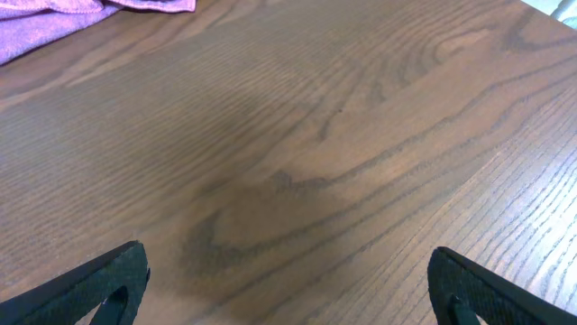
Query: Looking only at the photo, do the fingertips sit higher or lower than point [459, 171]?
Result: Lower.
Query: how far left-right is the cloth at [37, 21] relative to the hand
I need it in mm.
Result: Left by 236 millimetres.
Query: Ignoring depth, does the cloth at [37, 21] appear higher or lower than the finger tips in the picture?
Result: Higher.
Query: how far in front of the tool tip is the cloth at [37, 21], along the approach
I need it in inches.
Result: 9.0 inches.
